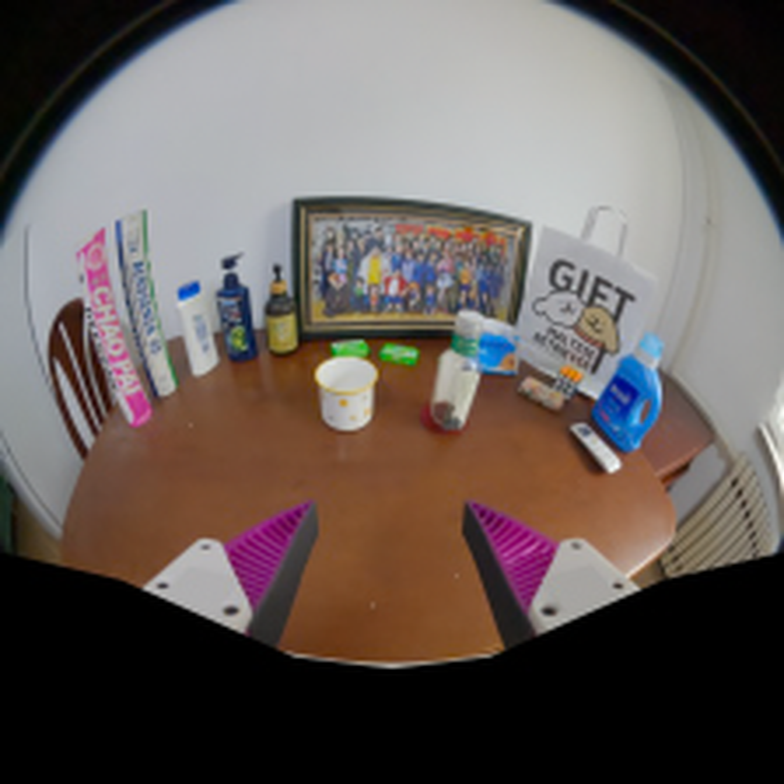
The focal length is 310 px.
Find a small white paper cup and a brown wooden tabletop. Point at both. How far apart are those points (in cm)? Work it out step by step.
Small white paper cup: pixel (344, 393), depth: about 43.8 cm
Brown wooden tabletop: pixel (369, 509), depth: about 38.5 cm
Gap in the image plane: about 15.8 cm
Depth gap = 43.8 - 38.5 = 5.3 cm
Distance = sqrt(gap in the image plane^2 + depth gap^2) = sqrt(15.8^2 + 5.3^2) = 16.7 cm
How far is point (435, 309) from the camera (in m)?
0.750
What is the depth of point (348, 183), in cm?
58.8
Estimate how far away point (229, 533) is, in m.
0.323
